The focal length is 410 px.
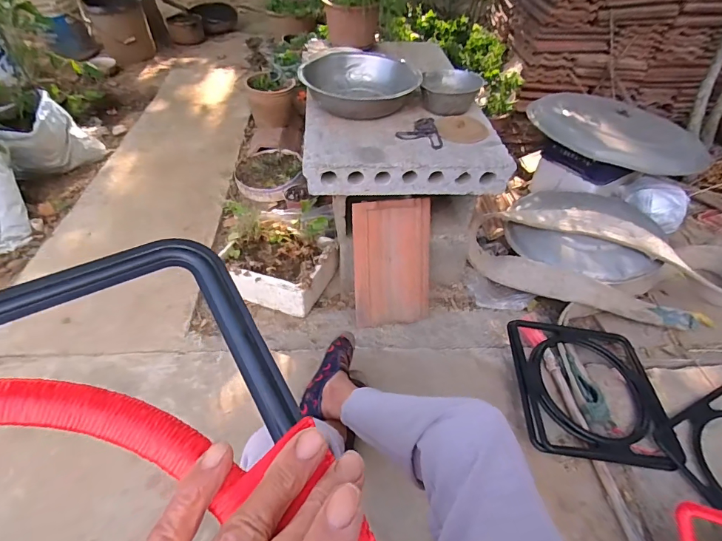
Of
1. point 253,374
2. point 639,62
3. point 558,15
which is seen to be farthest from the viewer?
point 639,62

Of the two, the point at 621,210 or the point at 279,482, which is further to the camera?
the point at 621,210

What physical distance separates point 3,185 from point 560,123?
1.883 meters

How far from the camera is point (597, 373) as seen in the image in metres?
1.047

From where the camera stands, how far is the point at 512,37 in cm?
228.3

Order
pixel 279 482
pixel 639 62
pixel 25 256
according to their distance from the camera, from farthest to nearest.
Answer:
1. pixel 639 62
2. pixel 25 256
3. pixel 279 482

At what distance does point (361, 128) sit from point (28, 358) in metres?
1.012

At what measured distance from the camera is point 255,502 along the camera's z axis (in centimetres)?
15.6

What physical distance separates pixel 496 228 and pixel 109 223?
1383 millimetres

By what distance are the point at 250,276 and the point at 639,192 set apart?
4.617ft

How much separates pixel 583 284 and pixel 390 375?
0.596 m

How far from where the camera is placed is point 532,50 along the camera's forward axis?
207.7 centimetres

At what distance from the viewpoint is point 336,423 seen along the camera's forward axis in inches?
31.72

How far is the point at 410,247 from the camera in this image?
1.118m

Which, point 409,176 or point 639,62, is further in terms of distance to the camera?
point 639,62

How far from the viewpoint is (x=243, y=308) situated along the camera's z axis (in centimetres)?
21.1

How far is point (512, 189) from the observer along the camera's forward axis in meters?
1.768

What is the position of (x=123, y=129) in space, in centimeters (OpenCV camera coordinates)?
(-113.1, -66.9, 193.7)

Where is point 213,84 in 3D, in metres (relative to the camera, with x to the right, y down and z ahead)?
(-0.848, -1.066, 2.347)

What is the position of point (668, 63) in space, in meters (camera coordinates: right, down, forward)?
(1.569, -1.056, 2.133)

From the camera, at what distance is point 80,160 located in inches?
64.93

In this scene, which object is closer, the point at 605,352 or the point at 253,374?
the point at 253,374

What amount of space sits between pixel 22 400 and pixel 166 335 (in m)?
1.018
